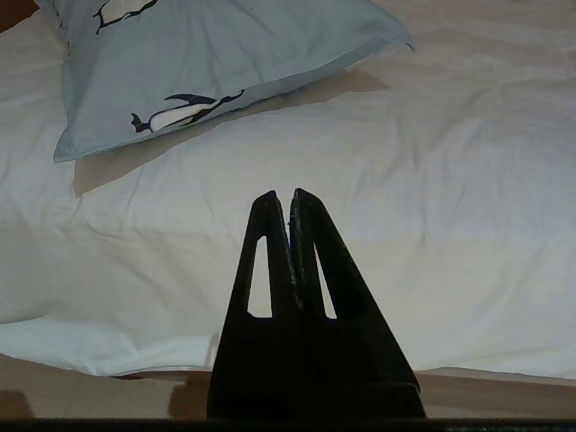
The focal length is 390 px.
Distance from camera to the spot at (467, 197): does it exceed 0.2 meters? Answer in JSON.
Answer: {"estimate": true}
